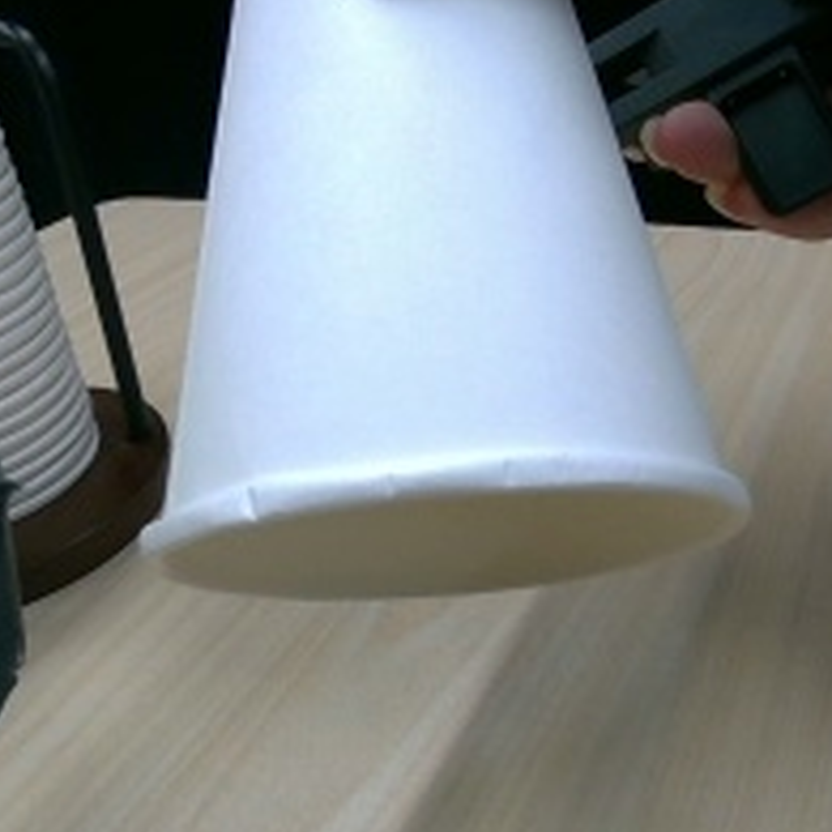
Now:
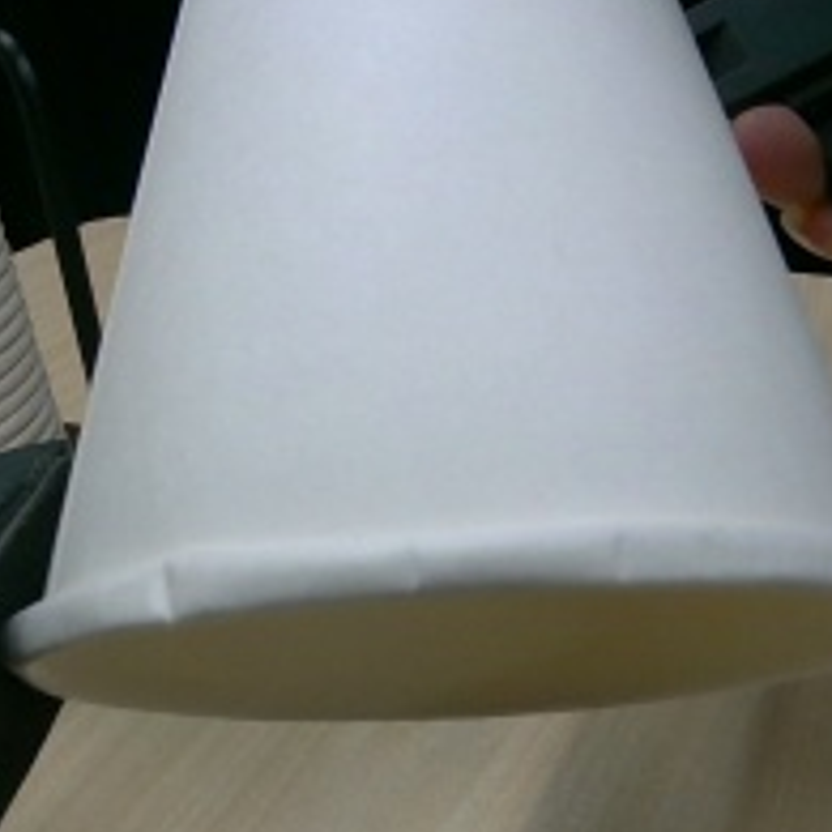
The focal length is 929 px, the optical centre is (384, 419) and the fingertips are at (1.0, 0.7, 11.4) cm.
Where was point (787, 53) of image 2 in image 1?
[708, 55]
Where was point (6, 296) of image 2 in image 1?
[32, 267]
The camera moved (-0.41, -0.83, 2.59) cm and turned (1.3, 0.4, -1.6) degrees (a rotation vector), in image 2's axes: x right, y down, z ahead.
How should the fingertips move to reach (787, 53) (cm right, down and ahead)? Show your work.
Match in image 1: (708, 55)
Lens distortion: small
Without the rotation = (708, 55) rotated by (-1.3, -0.4, 1.6) degrees = (708, 89)
Parallax in x = 708 − 787 = -79 px
Pixels from centre = 708 − 384 = 324 px
Depth = (focal length × move right − pixels from centre × move ahead) / parallax = (929 × (-0.41) − 324 × 2.59) / (-79) = (-380.89 − 839.16) / (-79) = -1220.05 / (-79) = 15.4 cm
Right of the camera = (x − centre x) × depth / focal length = (787 − 384) × 15.4 / 929 = 6.7 cm
Down from the camera = (y − centre y) × depth / focal length = (53 − 419) × 15.4 / 929 = -6.1 cm
From the fingertips = (right, down, depth) − fingertips = (6.7, -6.1, 15.4) − (1.0, 0.7, 11.4) = (5.7, -6.8, 4.0) cm
Between the fingers? no
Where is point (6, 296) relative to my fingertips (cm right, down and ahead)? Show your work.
Match in image 1: (32, 267)
Lens distortion: small
Without the rotation = (32, 267) rotated by (-1.3, -0.4, 1.6) degrees = (30, 278)
Parallax in x = 30 − 6 = 24 px
Pixels from centre = 30 − 384 = -354 px
Depth = (focal length × move right − pixels from centre × move ahead) / parallax = (929 × (-0.41) − (-354) × 2.59) / 24 = (-380.89 − (-916.86)) / 24 = 535.97 / 24 = 22.3 cm
Right of the camera = (x − centre x) × depth / focal length = (6 − 384) × 22.3 / 929 = -9.1 cm
Down from the camera = (y − centre y) × depth / focal length = (296 − 419) × 22.3 / 929 = -3.0 cm
From the fingertips = (right, down, depth) − fingertips = (-9.1, -3.0, 22.3) − (1.0, 0.7, 11.4) = (-10.1, -3.7, 10.9) cm
Between the fingers? no
